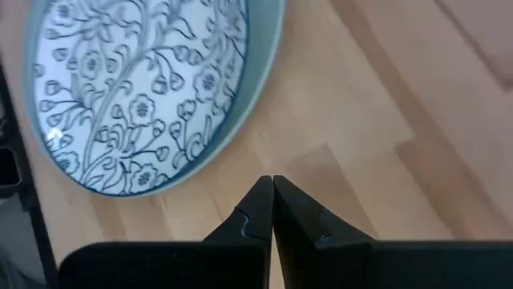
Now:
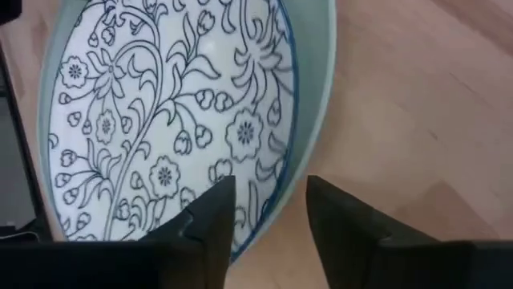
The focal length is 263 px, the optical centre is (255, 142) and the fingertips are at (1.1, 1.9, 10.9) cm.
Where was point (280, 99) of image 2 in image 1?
[235, 60]
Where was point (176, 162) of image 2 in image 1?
[152, 99]
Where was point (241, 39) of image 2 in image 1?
[213, 11]
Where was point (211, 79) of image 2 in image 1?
[187, 39]
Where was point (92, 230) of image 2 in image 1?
[74, 149]
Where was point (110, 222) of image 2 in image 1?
[90, 143]
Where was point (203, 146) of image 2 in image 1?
[175, 89]
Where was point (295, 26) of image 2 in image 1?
[252, 12]
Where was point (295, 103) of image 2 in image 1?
[244, 64]
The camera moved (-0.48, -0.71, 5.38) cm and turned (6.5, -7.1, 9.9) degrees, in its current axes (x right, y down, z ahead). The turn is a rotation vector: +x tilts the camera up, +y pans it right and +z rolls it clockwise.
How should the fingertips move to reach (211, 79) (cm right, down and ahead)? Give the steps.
Match in image 1: (187, 39)
Lens distortion: small
With the camera's turn undone = (187, 39) rotated by (-6.5, 7.1, -9.9) degrees = (209, 84)
Shift in y = 84 − 79 = 5 px, too small to triangulate
Depth by eye ≈ 14.7 cm
Right of the camera = (x − centre x) × depth ÷ focal length = (211 − 255) × 14.7 ÷ 263 = -2.5 cm
Down from the camera = (y − centre y) × depth ÷ focal length = (79 − 142) × 14.7 ÷ 263 = -3.5 cm
Offset = (right, down, depth) − fingertips = (-2.5, -3.5, 14.7) − (1.1, 1.9, 10.9) = (-3.6, -5.4, 3.8) cm
Is that point where the fingertips would close? no
